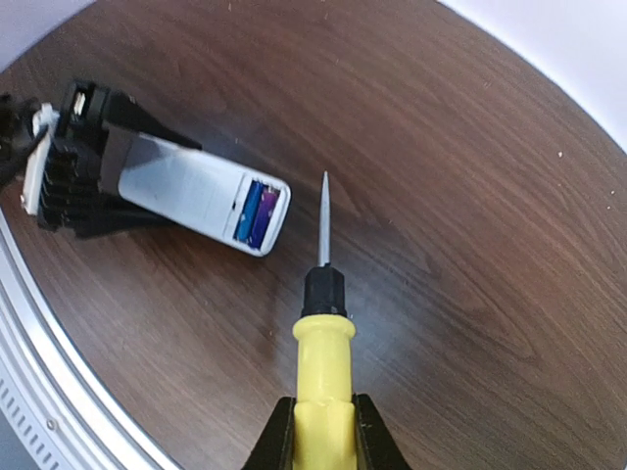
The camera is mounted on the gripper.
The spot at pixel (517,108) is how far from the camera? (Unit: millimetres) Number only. 375
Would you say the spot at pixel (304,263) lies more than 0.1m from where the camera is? Yep.
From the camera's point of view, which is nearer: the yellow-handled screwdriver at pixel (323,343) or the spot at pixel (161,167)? yellow-handled screwdriver at pixel (323,343)
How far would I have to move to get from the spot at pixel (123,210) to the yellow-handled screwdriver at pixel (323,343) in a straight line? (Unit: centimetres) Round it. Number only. 18
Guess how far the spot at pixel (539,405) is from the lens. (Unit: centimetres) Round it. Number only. 25
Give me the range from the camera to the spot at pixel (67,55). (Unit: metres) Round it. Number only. 0.36
